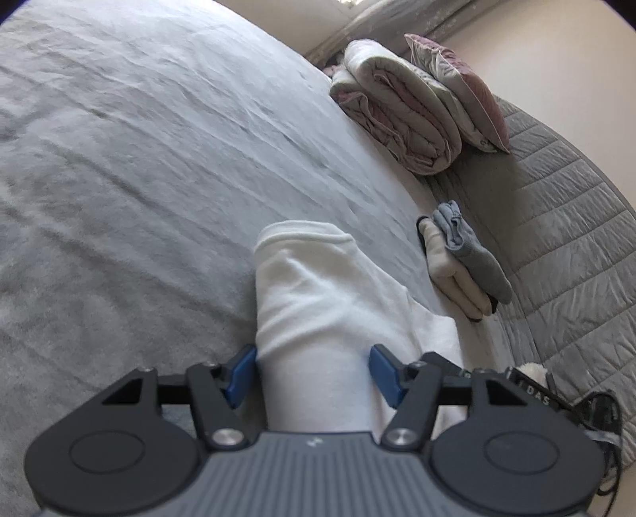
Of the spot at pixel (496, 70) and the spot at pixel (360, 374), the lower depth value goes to the spot at pixel (360, 374).
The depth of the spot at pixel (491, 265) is 446 millimeters.
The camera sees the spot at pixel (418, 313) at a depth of 229 millimeters.
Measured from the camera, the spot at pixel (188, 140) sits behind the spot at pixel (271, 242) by 45 millimeters.
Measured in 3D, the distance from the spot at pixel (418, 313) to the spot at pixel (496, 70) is 1863 millimeters.
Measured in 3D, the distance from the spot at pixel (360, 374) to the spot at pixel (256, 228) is 134 millimeters.
